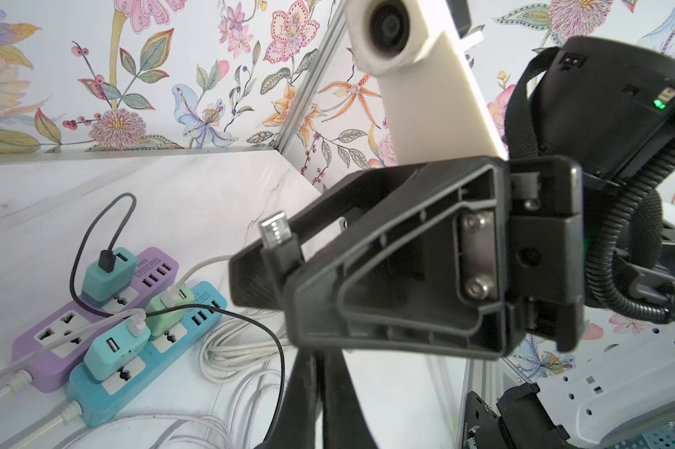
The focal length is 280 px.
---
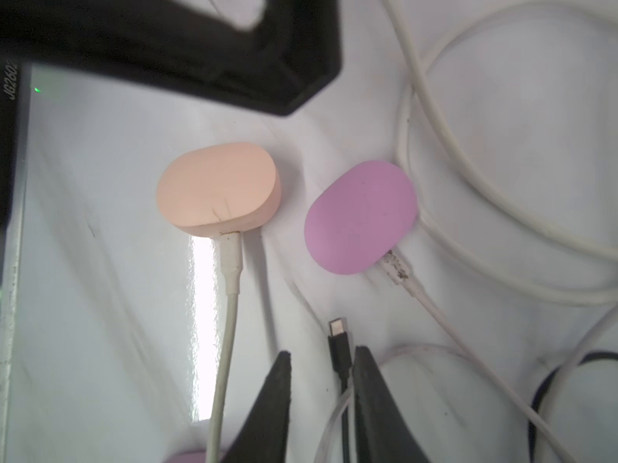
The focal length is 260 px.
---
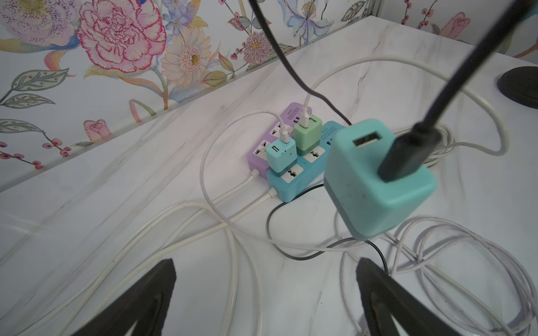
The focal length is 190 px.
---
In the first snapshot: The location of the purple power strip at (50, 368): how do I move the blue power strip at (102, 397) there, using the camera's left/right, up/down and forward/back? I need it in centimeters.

4.2 left, 2.6 up and 0.4 back

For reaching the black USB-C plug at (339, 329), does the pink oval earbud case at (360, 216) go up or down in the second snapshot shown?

down

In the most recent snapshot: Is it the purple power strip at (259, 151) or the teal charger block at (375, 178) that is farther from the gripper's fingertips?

purple power strip

